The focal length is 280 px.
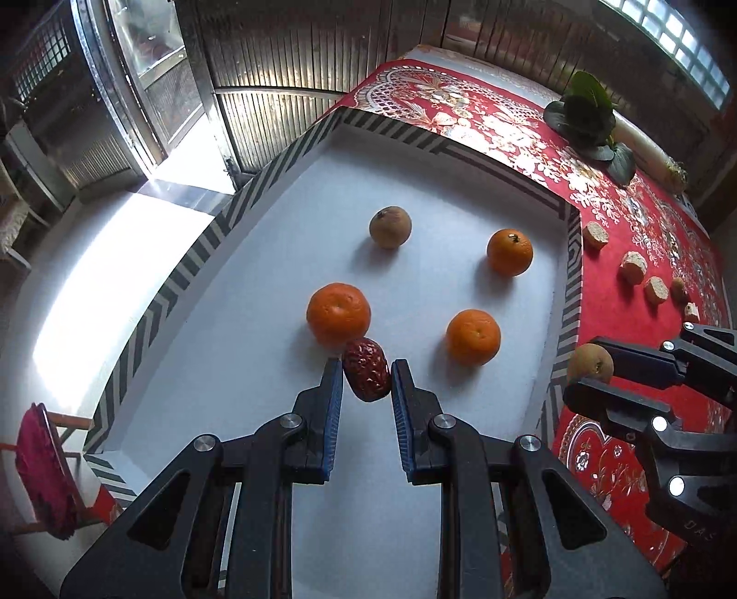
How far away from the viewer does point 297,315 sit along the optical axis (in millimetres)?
166

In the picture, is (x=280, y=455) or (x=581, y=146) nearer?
(x=280, y=455)

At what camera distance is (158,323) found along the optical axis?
0.14m

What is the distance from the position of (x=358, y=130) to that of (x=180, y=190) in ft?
4.96

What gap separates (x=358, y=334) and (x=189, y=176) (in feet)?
5.54

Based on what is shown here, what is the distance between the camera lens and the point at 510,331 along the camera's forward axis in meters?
0.17

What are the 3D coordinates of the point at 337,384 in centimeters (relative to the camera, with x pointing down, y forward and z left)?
(3.1, 10.3, 1.0)

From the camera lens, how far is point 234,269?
175mm

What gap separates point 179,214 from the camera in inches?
46.27

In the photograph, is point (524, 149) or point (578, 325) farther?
point (524, 149)

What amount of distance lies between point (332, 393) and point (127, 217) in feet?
5.91

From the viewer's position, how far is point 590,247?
20.5 centimetres

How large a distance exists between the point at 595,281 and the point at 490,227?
115 millimetres

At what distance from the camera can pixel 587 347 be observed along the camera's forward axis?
0.10 m

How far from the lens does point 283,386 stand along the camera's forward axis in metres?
0.15

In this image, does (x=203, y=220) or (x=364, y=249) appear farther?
(x=203, y=220)

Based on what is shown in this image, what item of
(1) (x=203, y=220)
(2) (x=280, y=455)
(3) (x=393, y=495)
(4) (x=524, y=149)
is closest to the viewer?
(2) (x=280, y=455)

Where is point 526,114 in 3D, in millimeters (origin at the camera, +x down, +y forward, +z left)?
(-268, 294, -233)

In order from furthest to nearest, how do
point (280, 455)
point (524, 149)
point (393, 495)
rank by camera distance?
1. point (524, 149)
2. point (393, 495)
3. point (280, 455)

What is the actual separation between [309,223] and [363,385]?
0.12 meters

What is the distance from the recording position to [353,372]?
0.386 ft

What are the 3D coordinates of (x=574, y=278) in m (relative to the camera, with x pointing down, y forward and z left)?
(-0.016, 0.156, -0.144)

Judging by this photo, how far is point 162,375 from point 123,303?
1.29 metres
